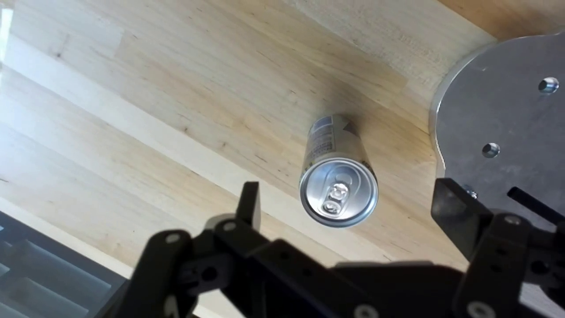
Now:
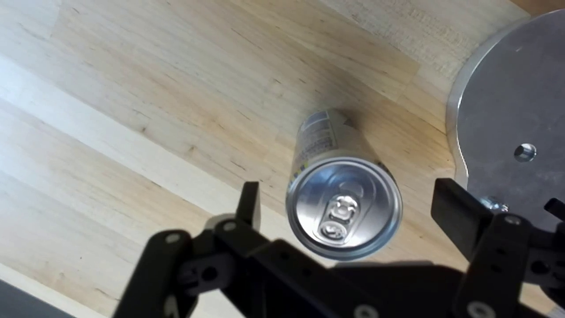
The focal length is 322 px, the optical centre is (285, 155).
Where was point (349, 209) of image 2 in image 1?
[342, 193]
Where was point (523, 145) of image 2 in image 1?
[490, 143]
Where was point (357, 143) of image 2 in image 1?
[350, 146]
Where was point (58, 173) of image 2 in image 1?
[118, 163]
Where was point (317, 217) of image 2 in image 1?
[320, 198]
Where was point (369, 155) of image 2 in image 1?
[358, 156]
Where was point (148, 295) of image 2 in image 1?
on the gripper
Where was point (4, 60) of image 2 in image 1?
[77, 75]
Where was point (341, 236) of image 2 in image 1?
[337, 211]
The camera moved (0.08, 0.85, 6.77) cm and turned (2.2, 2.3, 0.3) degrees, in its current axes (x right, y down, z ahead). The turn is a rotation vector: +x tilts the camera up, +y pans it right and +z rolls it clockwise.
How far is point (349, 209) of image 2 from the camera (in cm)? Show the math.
Same point in image 1: (342, 193)
Lens distortion: small
Corrected for the turn = (342, 193) rotated by (-2.2, -2.3, -0.3) degrees = (329, 205)
Shift in x = 329 − 349 = -20 px
Pixels from centre = 329 − 285 = 44 px
Depth = (focal length × move right − pixels from centre × move ahead) ÷ shift = (322 × 0.08 − 44 × 6.77) ÷ (-20) = (25.76 − 297.88) ÷ (-20) = -272.12 ÷ (-20) = 13.6 cm
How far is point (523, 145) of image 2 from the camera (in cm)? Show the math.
Same point in image 1: (490, 143)
Lens distortion: small
Corrected for the turn = (490, 143) rotated by (-2.2, -2.3, -0.3) degrees = (472, 154)
Shift in x = 472 − 523 = -51 px
Pixels from centre = 472 − 285 = 187 px
Depth = (focal length × move right − pixels from centre × move ahead) ÷ shift = (322 × 0.08 − 187 × 6.77) ÷ (-51) = (25.76 − 1265.99) ÷ (-51) = -1240.23 ÷ (-51) = 24.3 cm
